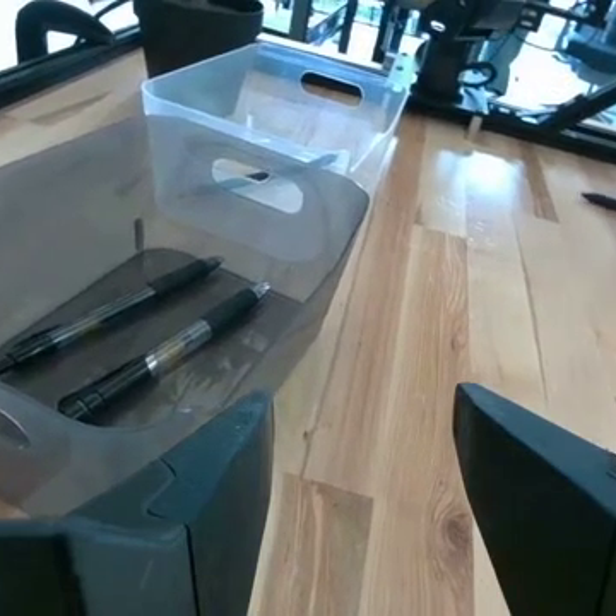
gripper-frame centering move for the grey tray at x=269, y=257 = Left: 0.035 m; down: 0.026 m.
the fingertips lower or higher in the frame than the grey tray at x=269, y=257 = Lower.
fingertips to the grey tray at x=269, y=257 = 0.230 m.
